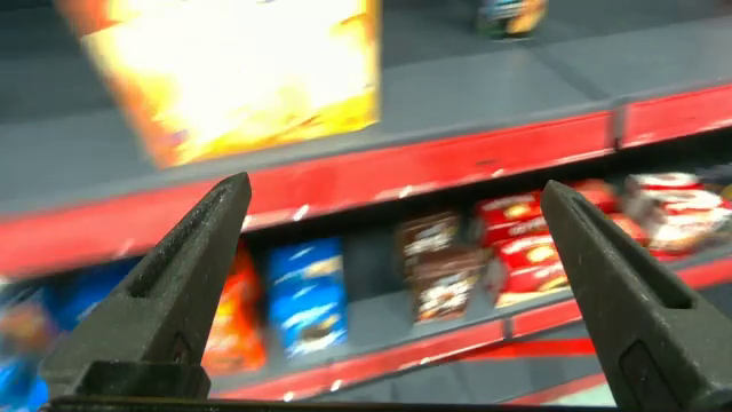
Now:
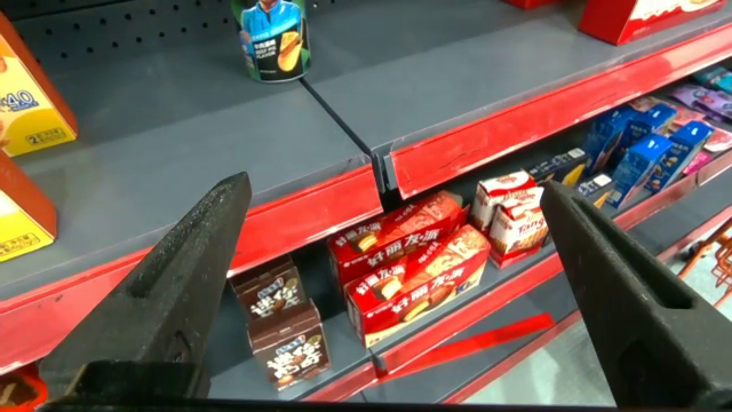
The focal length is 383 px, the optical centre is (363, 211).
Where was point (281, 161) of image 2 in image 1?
[530, 98]
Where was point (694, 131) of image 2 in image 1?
out of view
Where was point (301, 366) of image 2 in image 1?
[444, 305]
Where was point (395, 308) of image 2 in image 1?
[538, 273]
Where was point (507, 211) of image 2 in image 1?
[662, 206]
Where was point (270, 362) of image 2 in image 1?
[424, 292]
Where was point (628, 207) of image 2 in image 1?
out of view
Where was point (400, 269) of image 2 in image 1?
[550, 239]
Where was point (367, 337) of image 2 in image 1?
[505, 295]
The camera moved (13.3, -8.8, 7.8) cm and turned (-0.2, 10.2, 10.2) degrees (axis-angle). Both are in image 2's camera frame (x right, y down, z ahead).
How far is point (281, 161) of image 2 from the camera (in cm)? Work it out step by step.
In image 1: (530, 98)
Lens distortion: small
With the camera's turn undone = (530, 98) rotated by (0.2, -10.2, -10.2) degrees = (433, 82)
Disparity in x = 433 - 281 = 152 px
Pixels from centre = 433 - 363 = 70 px
Depth = (focal length · move right - pixels from centre · move ahead) / disparity = (383 · 13.3 - 70 · 7.8) / 152 = (5093.9 - 546) / 152 = 4547.9 / 152 = 29.9 cm
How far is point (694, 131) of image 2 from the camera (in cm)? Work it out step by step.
In image 1: out of view, so can't triangulate
Depth ≈ 73.9 cm
